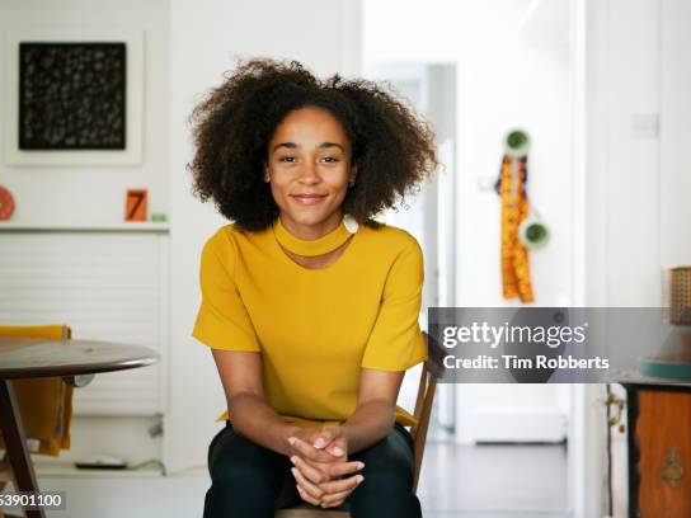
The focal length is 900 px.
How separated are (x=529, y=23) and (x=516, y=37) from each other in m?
0.25

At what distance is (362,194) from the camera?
1819 millimetres

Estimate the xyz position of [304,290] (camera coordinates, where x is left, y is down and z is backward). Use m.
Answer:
(0.08, 0.06, -1.74)

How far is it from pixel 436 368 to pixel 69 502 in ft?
6.77

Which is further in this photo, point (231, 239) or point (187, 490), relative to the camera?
point (187, 490)

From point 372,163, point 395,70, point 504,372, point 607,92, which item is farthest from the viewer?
point 395,70

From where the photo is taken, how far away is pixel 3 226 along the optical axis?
387 cm

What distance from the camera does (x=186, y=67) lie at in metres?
3.66

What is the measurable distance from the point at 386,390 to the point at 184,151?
2.25m

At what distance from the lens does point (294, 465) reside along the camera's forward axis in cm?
159

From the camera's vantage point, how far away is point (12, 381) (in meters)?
2.42

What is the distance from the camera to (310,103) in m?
1.76

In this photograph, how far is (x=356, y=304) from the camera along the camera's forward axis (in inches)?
68.5

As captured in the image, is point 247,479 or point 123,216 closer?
point 247,479

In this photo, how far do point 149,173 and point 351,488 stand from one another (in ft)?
9.27

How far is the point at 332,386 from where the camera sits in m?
1.74

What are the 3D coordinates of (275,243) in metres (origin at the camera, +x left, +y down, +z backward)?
(0.14, -0.03, -1.80)

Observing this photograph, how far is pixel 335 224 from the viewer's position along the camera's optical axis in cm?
182

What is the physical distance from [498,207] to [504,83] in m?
0.72

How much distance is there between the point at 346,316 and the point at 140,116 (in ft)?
8.60

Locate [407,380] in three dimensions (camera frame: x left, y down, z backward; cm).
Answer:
(-63, 123, -915)

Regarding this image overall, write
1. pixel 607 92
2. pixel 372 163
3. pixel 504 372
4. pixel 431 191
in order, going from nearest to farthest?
1. pixel 372 163
2. pixel 607 92
3. pixel 504 372
4. pixel 431 191

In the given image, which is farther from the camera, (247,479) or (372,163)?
(372,163)
